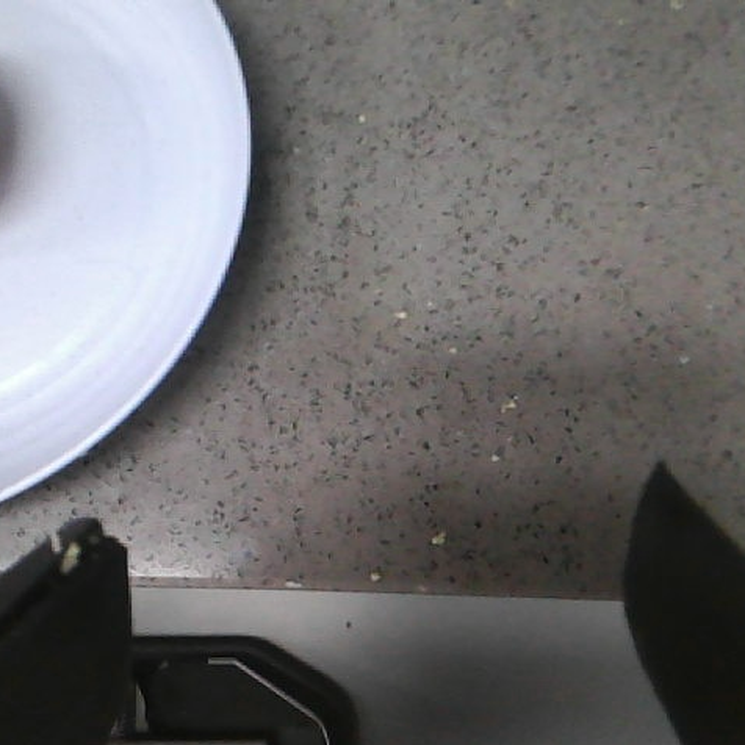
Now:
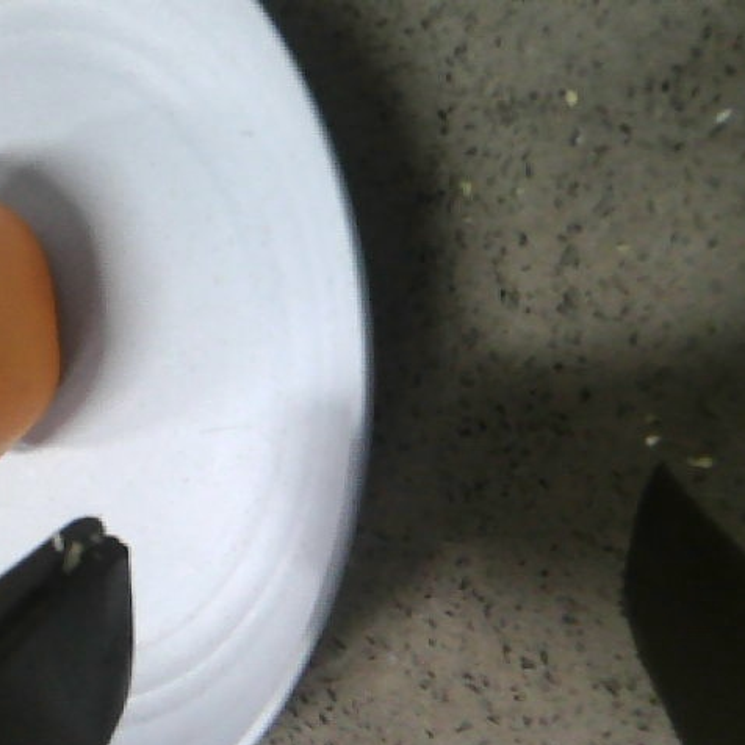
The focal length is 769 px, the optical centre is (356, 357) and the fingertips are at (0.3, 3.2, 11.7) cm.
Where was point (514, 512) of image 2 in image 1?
[292, 338]
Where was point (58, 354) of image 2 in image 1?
out of view
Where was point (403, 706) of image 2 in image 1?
[189, 464]
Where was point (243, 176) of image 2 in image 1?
[155, 106]
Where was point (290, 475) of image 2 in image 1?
[149, 293]
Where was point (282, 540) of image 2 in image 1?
[133, 334]
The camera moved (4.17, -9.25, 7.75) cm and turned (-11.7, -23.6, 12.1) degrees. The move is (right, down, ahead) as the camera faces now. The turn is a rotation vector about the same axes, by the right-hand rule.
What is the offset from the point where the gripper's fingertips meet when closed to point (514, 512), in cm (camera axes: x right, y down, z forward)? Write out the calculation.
Match in image 1: (292, 338)
Lens distortion: small
With the camera's turn undone = (292, 338) rotated by (11.7, 23.6, -12.1) degrees = (599, 151)
Shift in y = 151 - 512 = -361 px
Pixels from centre = 151 - 357 = -206 px
Depth = (focal length × move down - pixels from centre × move ahead) / shift = (769 × (-9.25) - (-206) × 7.75) / (-361) = (-7113.25 - (-1596.5)) / (-361) = -5516.75 / (-361) = 15.3 cm
Right of the camera = (x - centre x) × depth / focal length = (514 - 356) × 15.3 / 769 = 3.1 cm
Down from the camera = (y - centre y) × depth / focal length = (512 - 357) × 15.3 / 769 = 3.1 cm
From the fingertips = (right, down, depth) - fingertips = (3.1, 3.1, 15.3) - (0.3, 3.2, 11.7) = (2.8, -0.1, 3.6) cm
Between the fingers? no
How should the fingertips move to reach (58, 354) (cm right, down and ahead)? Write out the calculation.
Match in image 1: out of view, so can't triangulate
Depth by eye ≈ 18.8 cm
Right of the camera = (x - centre x) × depth / focal length = (58 - 356) × 18.8 / 769 = -7.3 cm
Down from the camera = (y - centre y) × depth / focal length = (354 - 357) × 18.8 / 769 = -0.1 cm
From the fingertips = (right, down, depth) - fingertips = (-7.3, -0.1, 18.8) - (0.3, 3.2, 11.7) = (-7.6, -3.3, 7.1) cm
Between the fingers? no
